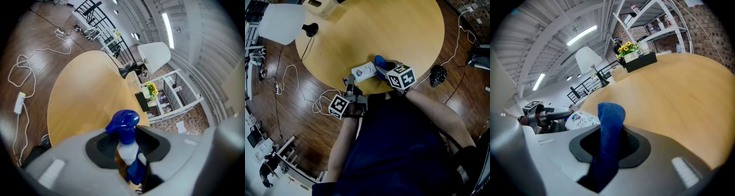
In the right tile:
the black flower box seen at x=640, y=61 depth (from camera) (millimetres) ... 371
point x=565, y=66 depth estimate (millimetres) ... 3094
more distant: point x=580, y=60 or point x=599, y=129 ... point x=580, y=60
direct distance the black flower box seen at x=640, y=61–point x=565, y=66 (millimetres) ... 4696
closer to camera (point x=655, y=129 vs point x=627, y=45) ... point x=655, y=129
line length point x=638, y=100 to point x=580, y=60 (millimetres) ... 467
